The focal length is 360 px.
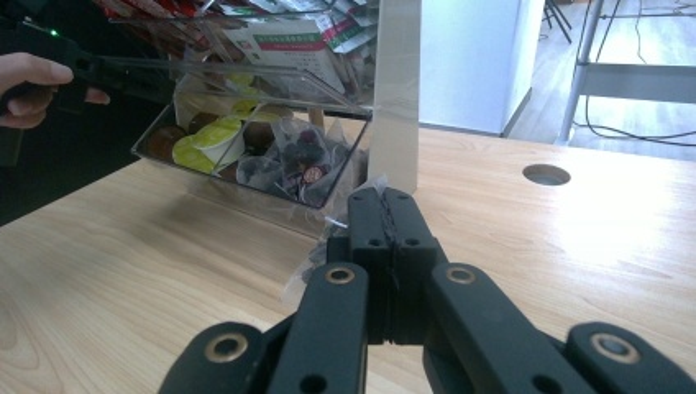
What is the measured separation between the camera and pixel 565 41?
3475 mm

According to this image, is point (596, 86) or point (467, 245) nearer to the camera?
point (467, 245)

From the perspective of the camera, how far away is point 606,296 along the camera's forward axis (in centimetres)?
26.7

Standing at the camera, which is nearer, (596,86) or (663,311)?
(663,311)

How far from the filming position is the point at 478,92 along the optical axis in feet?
5.950

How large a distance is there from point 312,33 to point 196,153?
0.196 m

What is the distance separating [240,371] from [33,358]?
1.058 feet

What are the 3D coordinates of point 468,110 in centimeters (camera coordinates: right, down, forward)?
(64.0, -45.2, 188.1)

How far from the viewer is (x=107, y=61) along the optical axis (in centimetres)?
30.2

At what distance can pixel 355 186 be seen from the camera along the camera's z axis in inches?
12.04

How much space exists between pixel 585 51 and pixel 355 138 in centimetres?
173.7

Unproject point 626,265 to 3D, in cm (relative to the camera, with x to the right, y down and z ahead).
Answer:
(22.9, 5.6, 29.0)

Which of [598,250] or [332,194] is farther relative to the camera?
[598,250]

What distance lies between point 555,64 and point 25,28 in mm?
3393

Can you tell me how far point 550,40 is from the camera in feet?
11.874

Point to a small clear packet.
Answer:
(297, 284)

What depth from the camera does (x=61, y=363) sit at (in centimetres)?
26.0

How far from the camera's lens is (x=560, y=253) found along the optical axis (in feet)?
1.008
